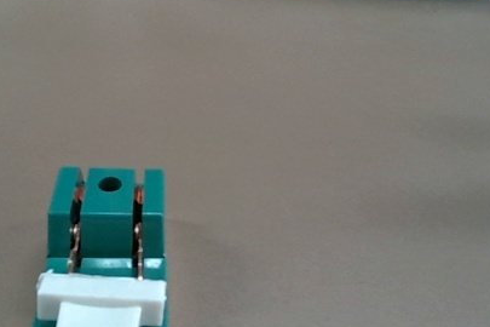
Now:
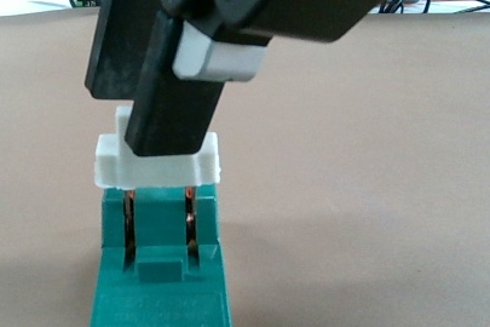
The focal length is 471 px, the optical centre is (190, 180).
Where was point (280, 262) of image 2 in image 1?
[227, 266]
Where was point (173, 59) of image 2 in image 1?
moved
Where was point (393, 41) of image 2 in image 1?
[372, 23]
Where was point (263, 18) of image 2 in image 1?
moved
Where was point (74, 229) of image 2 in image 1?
[26, 221]
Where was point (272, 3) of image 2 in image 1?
moved
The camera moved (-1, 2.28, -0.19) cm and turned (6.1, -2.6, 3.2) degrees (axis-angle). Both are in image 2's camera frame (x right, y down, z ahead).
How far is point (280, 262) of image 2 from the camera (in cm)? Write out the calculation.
Same point in image 1: (227, 266)
Lens distortion: small
Without the rotation = (227, 266) rotated by (-6.1, 2.6, -3.2) degrees = (256, 317)
Disparity in y = 317 − 262 = 55 px
Pixels from centre = 317 − 180 = 137 px
Depth = (focal length × move down − pixels from centre × move ahead) / disparity = (471 × 2.28 − 137 × (-0.19)) / 55 = (1073.88 − (-26.03)) / 55 = 1099.91 / 55 = 20.0 cm
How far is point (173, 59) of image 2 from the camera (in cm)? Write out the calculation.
Same point in image 1: it moved, so can't triangulate
Estimated depth ≈ 12.0 cm
